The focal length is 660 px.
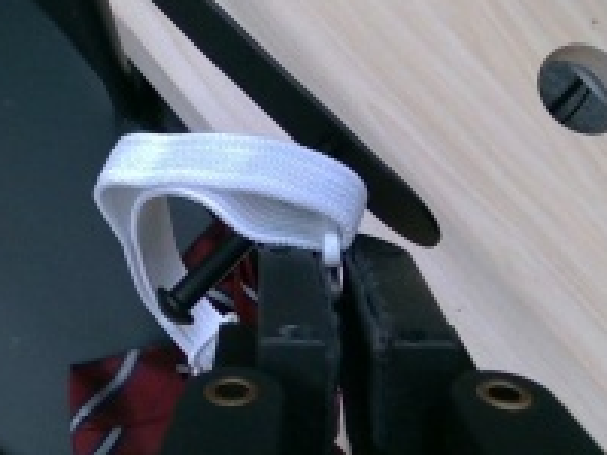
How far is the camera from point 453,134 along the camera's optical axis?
0.326 metres

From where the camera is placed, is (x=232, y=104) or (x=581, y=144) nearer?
(x=232, y=104)

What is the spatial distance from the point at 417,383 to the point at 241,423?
2.2cm

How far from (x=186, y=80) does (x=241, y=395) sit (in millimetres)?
262

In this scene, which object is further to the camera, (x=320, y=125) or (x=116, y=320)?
(x=116, y=320)

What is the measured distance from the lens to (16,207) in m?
0.286

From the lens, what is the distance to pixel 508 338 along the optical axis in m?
0.307

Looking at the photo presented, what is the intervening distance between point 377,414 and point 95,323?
22.8 centimetres

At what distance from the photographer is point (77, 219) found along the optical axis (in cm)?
28.8

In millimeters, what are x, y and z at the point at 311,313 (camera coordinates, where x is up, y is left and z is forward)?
(-11, -1, 82)

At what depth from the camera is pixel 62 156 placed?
0.963 ft

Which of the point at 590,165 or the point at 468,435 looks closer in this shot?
the point at 468,435

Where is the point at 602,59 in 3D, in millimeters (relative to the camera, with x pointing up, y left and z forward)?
(87, -154, 351)

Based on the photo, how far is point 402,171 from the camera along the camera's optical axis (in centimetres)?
31.8

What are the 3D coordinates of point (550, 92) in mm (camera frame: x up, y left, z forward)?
(70, -127, 349)

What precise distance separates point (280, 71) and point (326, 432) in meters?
0.053

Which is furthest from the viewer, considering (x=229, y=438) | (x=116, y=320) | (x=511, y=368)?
(x=511, y=368)

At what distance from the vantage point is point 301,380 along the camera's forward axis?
7.5cm

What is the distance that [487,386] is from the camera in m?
0.071

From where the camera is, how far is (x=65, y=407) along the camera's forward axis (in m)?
0.271

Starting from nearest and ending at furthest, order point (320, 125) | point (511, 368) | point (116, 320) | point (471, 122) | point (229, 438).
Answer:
1. point (229, 438)
2. point (320, 125)
3. point (116, 320)
4. point (511, 368)
5. point (471, 122)

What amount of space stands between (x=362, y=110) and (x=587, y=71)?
12.8 cm

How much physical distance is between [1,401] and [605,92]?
0.332 m
